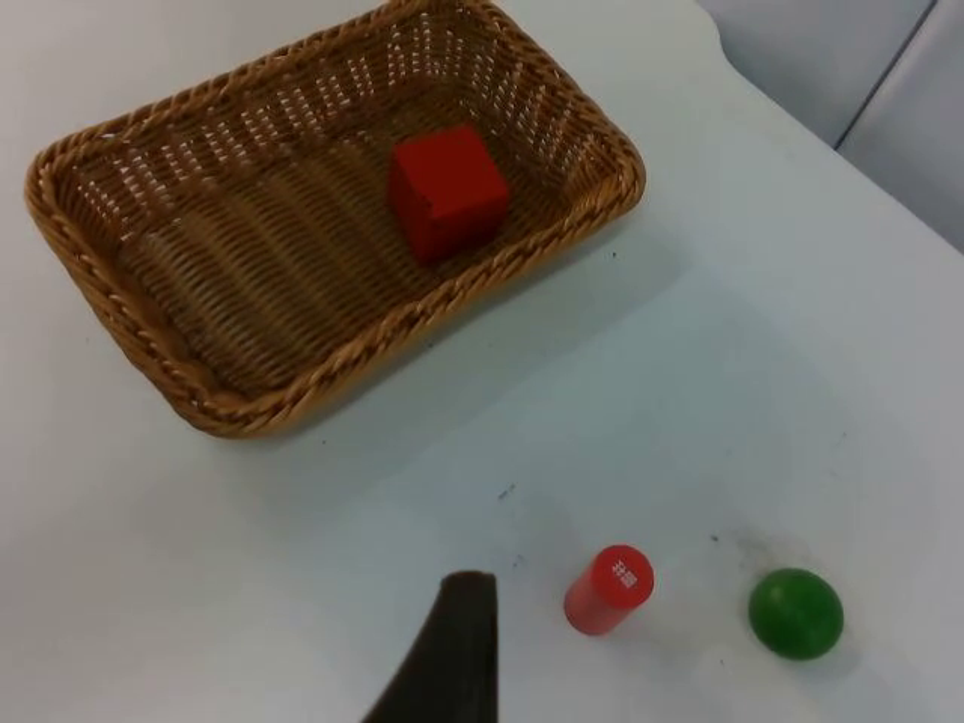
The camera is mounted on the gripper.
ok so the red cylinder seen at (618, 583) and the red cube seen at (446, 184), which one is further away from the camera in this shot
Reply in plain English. The red cube, by depth.
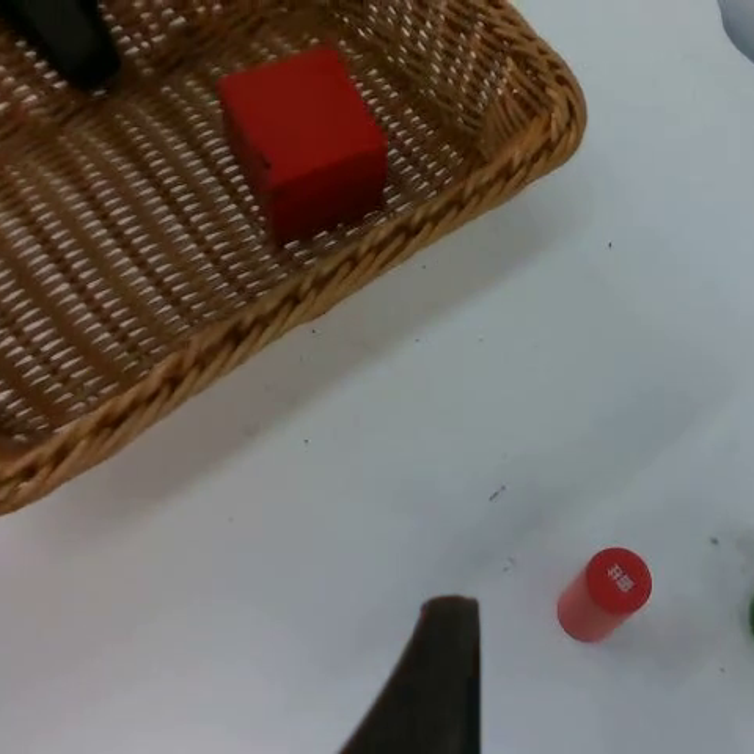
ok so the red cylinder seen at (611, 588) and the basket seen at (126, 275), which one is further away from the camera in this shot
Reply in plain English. The basket, by depth.
